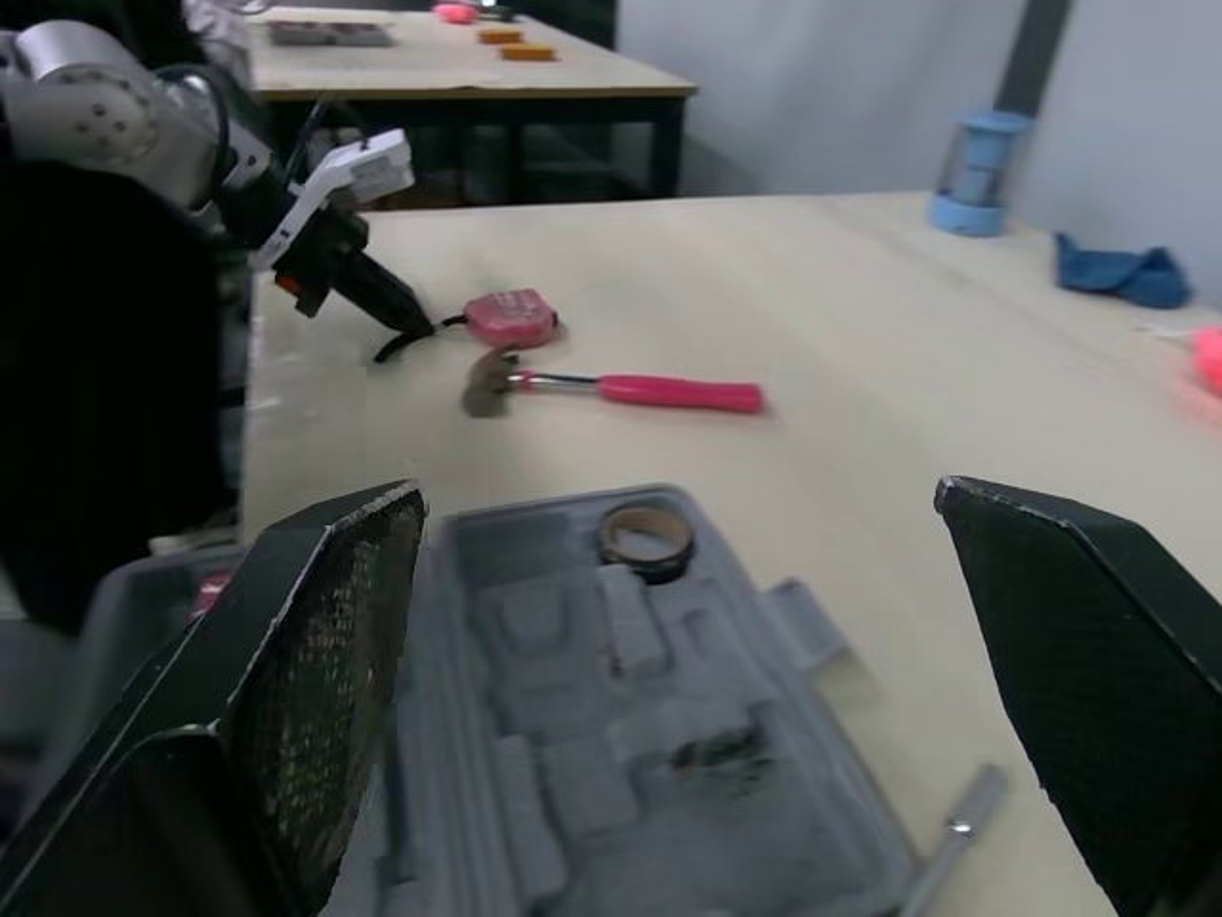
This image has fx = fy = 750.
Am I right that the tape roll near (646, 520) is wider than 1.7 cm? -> yes
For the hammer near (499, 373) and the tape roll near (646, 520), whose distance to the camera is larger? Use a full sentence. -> Between the hammer near (499, 373) and the tape roll near (646, 520), the object deeper in the scene is the hammer.
